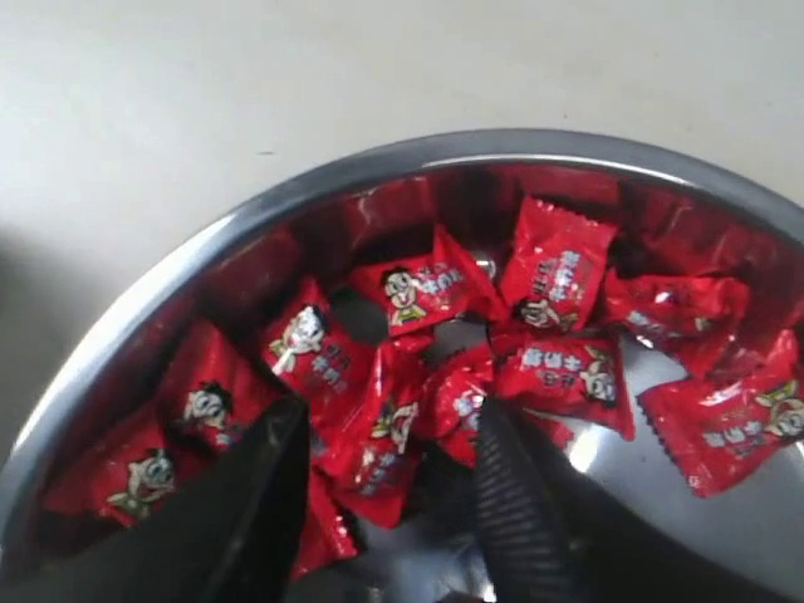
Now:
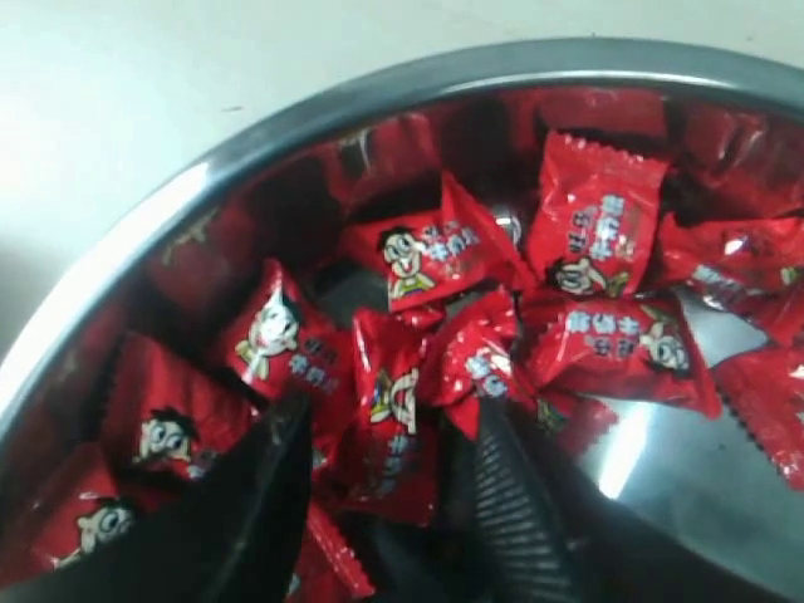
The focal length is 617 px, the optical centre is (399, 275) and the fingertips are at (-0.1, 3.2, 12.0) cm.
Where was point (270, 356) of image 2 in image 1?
[298, 354]
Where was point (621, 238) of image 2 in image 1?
[574, 285]
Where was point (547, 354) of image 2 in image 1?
[509, 376]
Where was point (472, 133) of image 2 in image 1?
[464, 193]
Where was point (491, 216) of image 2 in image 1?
[473, 259]
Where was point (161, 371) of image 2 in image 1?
[215, 352]
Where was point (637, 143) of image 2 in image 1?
[594, 211]
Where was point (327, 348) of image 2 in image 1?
[343, 355]
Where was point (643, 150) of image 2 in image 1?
[598, 216]
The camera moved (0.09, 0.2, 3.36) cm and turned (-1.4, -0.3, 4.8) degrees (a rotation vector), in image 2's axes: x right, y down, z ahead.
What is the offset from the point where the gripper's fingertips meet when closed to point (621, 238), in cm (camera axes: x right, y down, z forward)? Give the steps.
In image 1: (574, 285)
Lens distortion: small
Without the rotation = (574, 285) rotated by (1.4, 0.3, -4.8) degrees = (577, 255)
Parallax in x = 577 − 621 = -44 px
Pixels from centre = 577 − 399 = 178 px
Depth = (focal length × move right − pixels from centre × move ahead) ÷ parallax = (617 × 0.09 − 178 × 3.36) ÷ (-44) = (55.53 − 598.08) ÷ (-44) = -542.55 ÷ (-44) = 12.3 cm
Right of the camera = (x − centre x) × depth ÷ focal length = (621 − 399) × 12.3 ÷ 617 = 4.4 cm
Down from the camera = (y − centre y) × depth ÷ focal length = (238 − 275) × 12.3 ÷ 617 = -0.7 cm
From the fingertips = (right, down, depth) − fingertips = (4.4, -0.7, 12.3) − (-0.1, 3.2, 12.0) = (4.5, -3.9, 0.3) cm
Between the fingers? no
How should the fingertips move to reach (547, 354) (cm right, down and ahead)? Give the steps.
In image 1: (509, 376)
Lens distortion: small
Without the rotation = (509, 376) rotated by (1.4, 0.3, -4.8) degrees = (519, 351)
Parallax in x = 519 − 547 = -28 px
Pixels from centre = 519 − 399 = 120 px
Depth = (focal length × move right − pixels from centre × move ahead) ÷ parallax = (617 × 0.09 − 120 × 3.36) ÷ (-28) = (55.53 − 403.2) ÷ (-28) = -347.67 ÷ (-28) = 12.4 cm
Right of the camera = (x − centre x) × depth ÷ focal length = (547 − 399) × 12.4 ÷ 617 = 3.0 cm
Down from the camera = (y − centre y) × depth ÷ focal length = (354 − 275) × 12.4 ÷ 617 = 1.6 cm
From the fingertips = (right, down, depth) − fingertips = (3.0, 1.6, 12.4) − (-0.1, 3.2, 12.0) = (3.1, -1.6, 0.4) cm
Between the fingers? maybe
